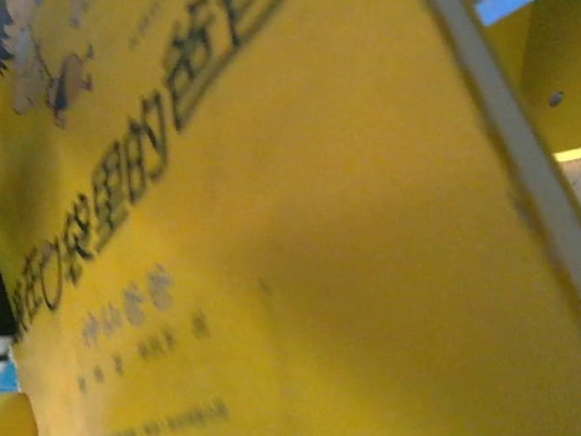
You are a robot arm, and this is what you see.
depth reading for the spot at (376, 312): 0.052 m
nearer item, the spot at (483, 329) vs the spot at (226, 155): The spot at (483, 329)
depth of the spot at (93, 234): 0.094 m
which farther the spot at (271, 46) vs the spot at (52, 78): The spot at (52, 78)
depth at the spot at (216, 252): 0.069 m
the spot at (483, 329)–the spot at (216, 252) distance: 0.037 m
